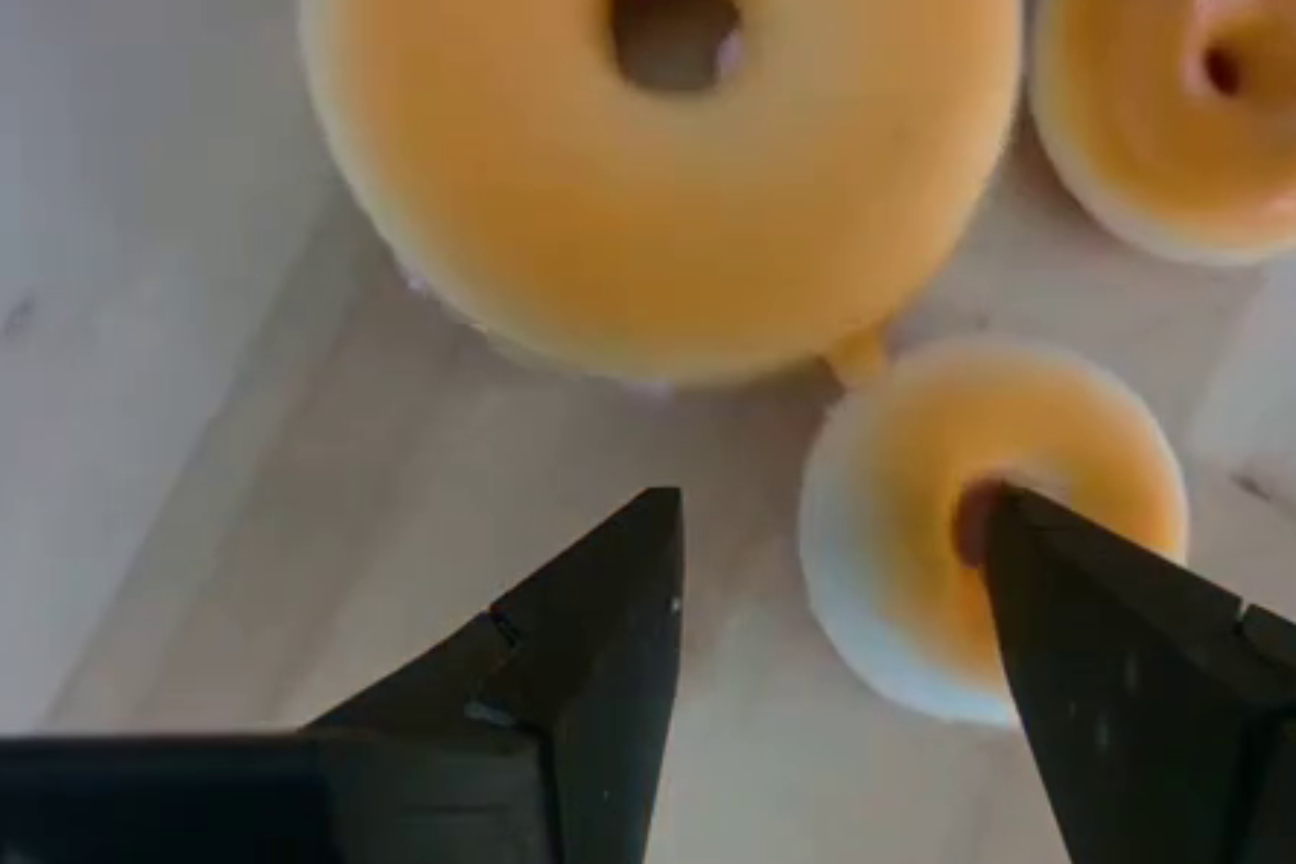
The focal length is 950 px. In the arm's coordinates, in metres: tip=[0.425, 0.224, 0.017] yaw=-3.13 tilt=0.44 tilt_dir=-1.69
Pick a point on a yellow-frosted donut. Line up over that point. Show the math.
Yellow-frosted donut: pixel (1218, 36)
Going straight down, the gripper lands at: (854, 537)
Error right in the image ≈ 0.045 m
Error up in the image ≈ 0.061 m
Image right, in the arm's axes = (cos(yaw), sin(yaw)) = (cos(-3.13), sin(-3.13)) = (-1.000, -0.012)
Image up, in the arm's axes = (-sin(yaw), cos(yaw)) = (0.012, -1.000)
Move = error right · image right + error up · image up = 0.045 · (-1.000, -0.012) + 0.061 · (0.012, -1.000) = (-0.044, -0.062) m
Target = tip + move = (0.425, 0.224) + (-0.044, -0.062) = (0.381, 0.162) m
Distance to move = √((-0.044)² + (-0.062)²) = 0.076 m
Lined up before moving (within 0.02 m)? 0.076 ≥ 0.02, so no
